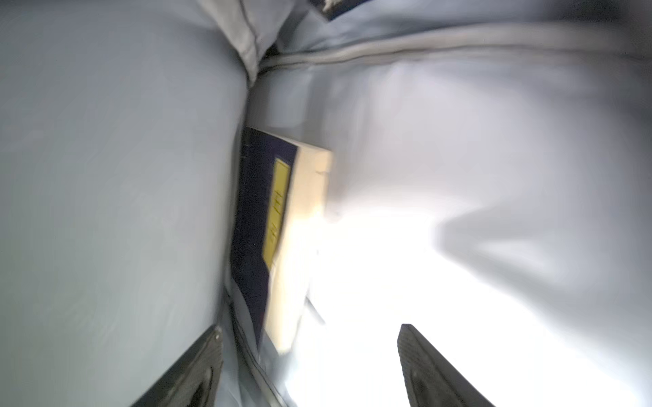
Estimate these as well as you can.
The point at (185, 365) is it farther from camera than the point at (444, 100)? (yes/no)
no

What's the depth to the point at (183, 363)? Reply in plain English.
Its depth is about 3 in.

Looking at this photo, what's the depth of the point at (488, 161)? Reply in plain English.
Approximately 4 in.

